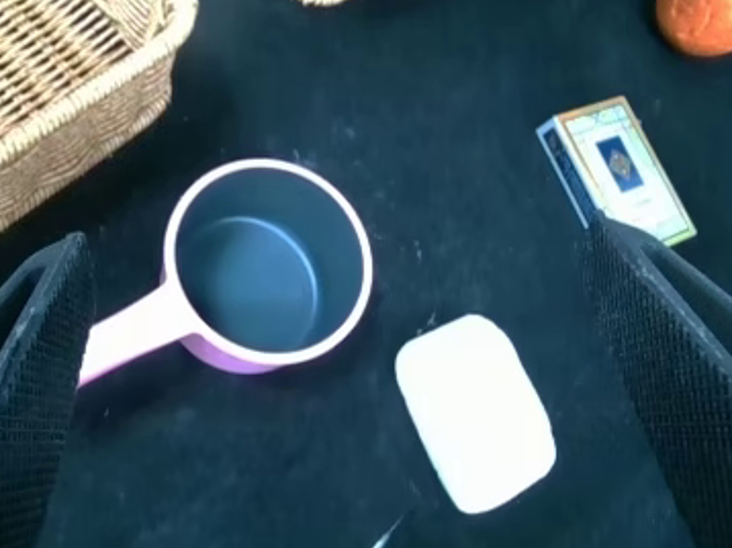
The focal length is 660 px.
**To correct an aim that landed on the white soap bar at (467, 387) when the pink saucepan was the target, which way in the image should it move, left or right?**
left

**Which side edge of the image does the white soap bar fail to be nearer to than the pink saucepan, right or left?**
left

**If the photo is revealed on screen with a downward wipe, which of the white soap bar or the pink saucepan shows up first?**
the pink saucepan

